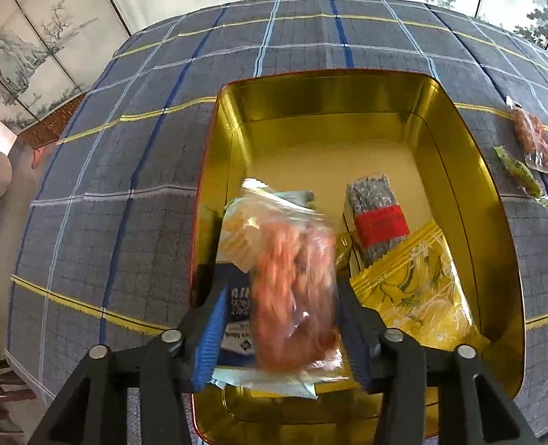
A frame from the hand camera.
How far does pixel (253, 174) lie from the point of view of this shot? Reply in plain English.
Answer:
Pixel (253, 174) sits 19.9 centimeters from the camera.
